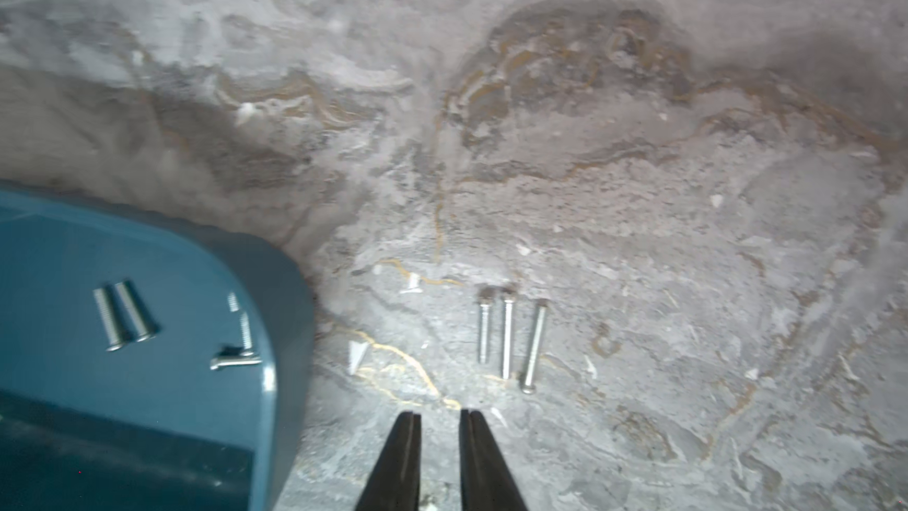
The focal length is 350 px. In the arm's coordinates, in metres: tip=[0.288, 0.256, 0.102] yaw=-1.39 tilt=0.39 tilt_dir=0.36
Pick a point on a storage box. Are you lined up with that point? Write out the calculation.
Storage box: at (125, 409)
Spot straight below the gripper: (460, 318)
Offset right in the image ≈ -0.191 m
Offset up in the image ≈ -0.057 m
Image right, in the arm's axes = (cos(yaw), sin(yaw)) = (cos(-1.39), sin(-1.39)) = (0.180, -0.984)
Image up, in the arm's axes = (-sin(yaw), cos(yaw)) = (0.984, 0.180)
Move = offset right × image right + offset up × image up = -0.191 × (0.180, -0.984) + (-0.057) × (0.984, 0.180) = (-0.090, 0.178) m
New position = tip + move = (0.288, 0.256) + (-0.090, 0.178) = (0.198, 0.434) m
Length of the move = √((-0.090)² + 0.178²) = 0.199 m
Lined up (within 0.02 m)? 0.199 ≥ 0.02, so no
